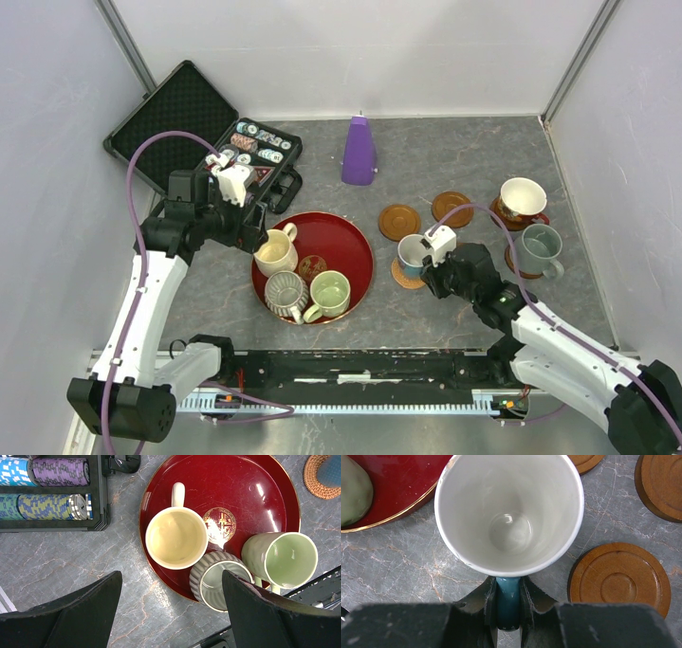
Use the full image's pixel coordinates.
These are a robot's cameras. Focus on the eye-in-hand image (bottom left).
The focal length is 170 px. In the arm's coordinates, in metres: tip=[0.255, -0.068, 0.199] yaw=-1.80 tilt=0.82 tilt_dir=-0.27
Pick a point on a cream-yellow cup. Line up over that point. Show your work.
Cream-yellow cup: pixel (176, 537)
Where the gripper would land: (167, 555)
Gap right in the picture ≈ 0.018 m
Gap up in the picture ≈ 0.034 m
Picture right, in the arm's axes = (cos(yaw), sin(yaw)) = (cos(-1.80), sin(-1.80)) = (-0.227, -0.974)
Picture up, in the arm's axes = (-sin(yaw), cos(yaw)) = (0.974, -0.227)
Move = gap right * picture right + gap up * picture up = 0.018 * (-0.227, -0.974) + 0.034 * (0.974, -0.227) = (0.029, -0.025) m
Goal = tip + move = (0.255, -0.068) + (0.029, -0.025) = (0.284, -0.093) m
Length of the move = sqrt(0.029^2 + (-0.025)^2) = 0.038 m
Lined up to begin with (within 0.02 m)? 0.038 >= 0.02, so no
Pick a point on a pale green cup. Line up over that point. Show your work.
Pale green cup: pixel (281, 557)
Where the gripper would land: (167, 555)
Gap right in the picture ≈ 0.214 m
Gap up in the picture ≈ -0.006 m
Picture right, in the arm's axes = (cos(yaw), sin(yaw)) = (cos(-1.80), sin(-1.80)) = (-0.227, -0.974)
Picture up, in the arm's axes = (-sin(yaw), cos(yaw)) = (0.974, -0.227)
Move = gap right * picture right + gap up * picture up = 0.214 * (-0.227, -0.974) + (-0.006) * (0.974, -0.227) = (-0.054, -0.207) m
Goal = tip + move = (0.255, -0.068) + (-0.054, -0.207) = (0.201, -0.275) m
Length of the move = sqrt((-0.054)^2 + (-0.207)^2) = 0.214 m
Lined up to begin with (within 0.02 m)? 0.214 >= 0.02, so no
